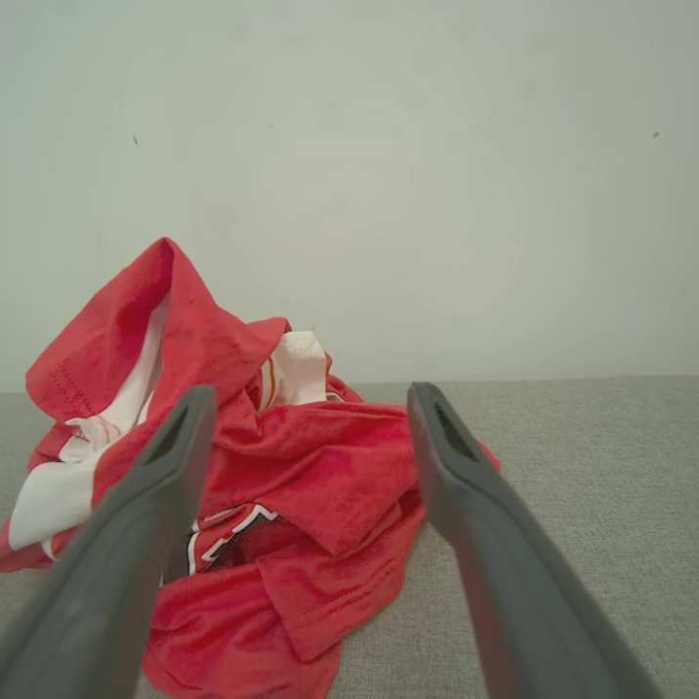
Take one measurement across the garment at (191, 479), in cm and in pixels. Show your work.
Actual span ≈ 19.6 cm
Endpoints: (33, 366), (375, 612)
Span in pixels = √((375 - 33)² + (612 - 366)²) = 421 px
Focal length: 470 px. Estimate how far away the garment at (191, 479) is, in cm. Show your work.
Distance from the camera = focal length × actual span / span in pixels = 470 × 19.6 / 421 = 21.9 cm
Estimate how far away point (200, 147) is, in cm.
53.9
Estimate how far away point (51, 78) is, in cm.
52.8
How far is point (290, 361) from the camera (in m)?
0.260
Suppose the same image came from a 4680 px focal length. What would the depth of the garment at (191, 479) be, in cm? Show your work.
Distance from the camera = focal length × actual span / span in pixels = 4680 × 19.6 / 421 = 217.9 cm
